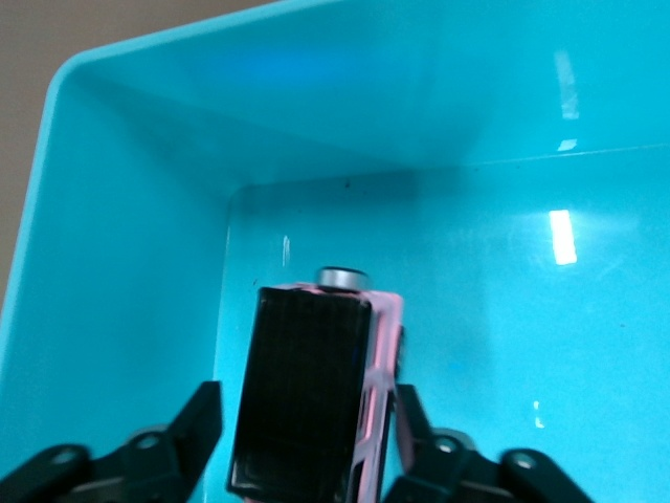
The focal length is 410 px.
> What is the direct line distance between the spot at (111, 94) and the jeep at (314, 389)?
~0.128m
> What is the direct line distance between the spot at (589, 239) and the spot at (620, 318)?
~0.033m
> What is the direct line distance between the spot at (345, 75) and the spot at (3, 206)?
~0.288m
> What is the direct line distance between the spot at (423, 319) and the spot at (278, 175)?
~0.100m
> How much farther from the viewer is the spot at (3, 206) than the jeep at (314, 389)?
~0.164m
> quick check: the spot at (111, 94) or the spot at (423, 319) closer to cam?
the spot at (111, 94)
> the camera and the spot at (345, 75) more than 0.2m apart? Answer yes or no.
no
